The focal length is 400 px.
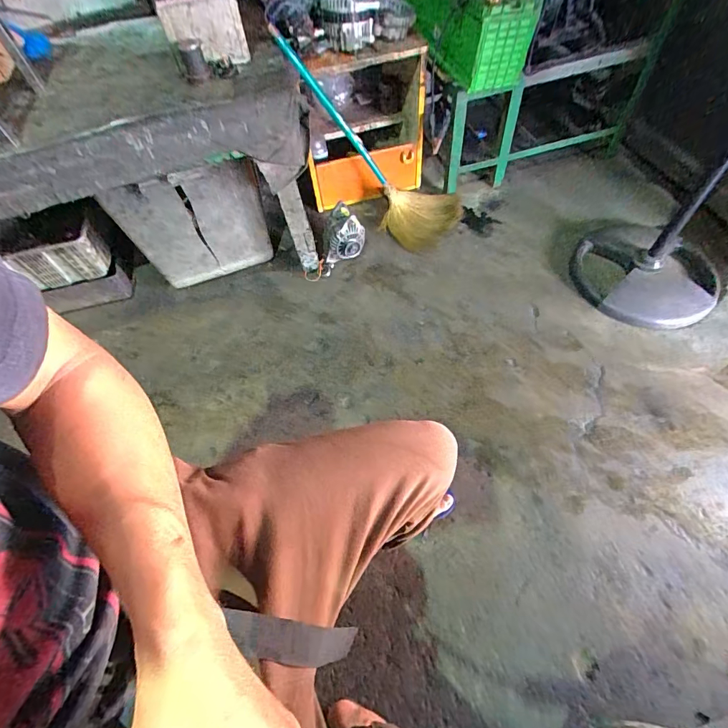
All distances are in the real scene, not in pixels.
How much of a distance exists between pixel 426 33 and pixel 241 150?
2.270 ft

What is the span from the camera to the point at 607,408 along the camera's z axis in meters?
1.081

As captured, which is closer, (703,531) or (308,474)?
(308,474)

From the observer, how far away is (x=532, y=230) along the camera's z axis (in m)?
1.458

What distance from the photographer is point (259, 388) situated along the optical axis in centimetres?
117.4

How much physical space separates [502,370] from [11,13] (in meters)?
1.778

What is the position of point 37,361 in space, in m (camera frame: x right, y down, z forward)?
(-0.207, -0.002, 0.255)

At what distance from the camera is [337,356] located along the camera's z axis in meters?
1.219

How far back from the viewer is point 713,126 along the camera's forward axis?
1.287 m

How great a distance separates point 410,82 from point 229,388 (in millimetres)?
1173

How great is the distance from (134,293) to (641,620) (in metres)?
1.688

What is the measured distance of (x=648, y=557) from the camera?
0.888 metres

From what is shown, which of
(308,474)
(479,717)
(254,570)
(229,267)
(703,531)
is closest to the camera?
(254,570)

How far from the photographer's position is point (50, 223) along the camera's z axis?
120.2cm

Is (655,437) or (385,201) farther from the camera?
(385,201)

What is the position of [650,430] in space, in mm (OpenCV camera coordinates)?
(737, 172, 1038)

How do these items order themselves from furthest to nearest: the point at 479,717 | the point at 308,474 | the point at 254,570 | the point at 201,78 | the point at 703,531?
the point at 201,78, the point at 703,531, the point at 479,717, the point at 308,474, the point at 254,570

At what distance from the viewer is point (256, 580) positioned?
381 mm

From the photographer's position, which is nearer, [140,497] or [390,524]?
[140,497]

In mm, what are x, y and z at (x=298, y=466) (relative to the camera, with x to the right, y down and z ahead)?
(-72, 114, 445)

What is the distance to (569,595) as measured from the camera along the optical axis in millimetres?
860

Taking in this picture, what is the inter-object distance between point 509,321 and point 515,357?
14.0cm

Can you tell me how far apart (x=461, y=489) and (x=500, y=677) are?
36.7cm
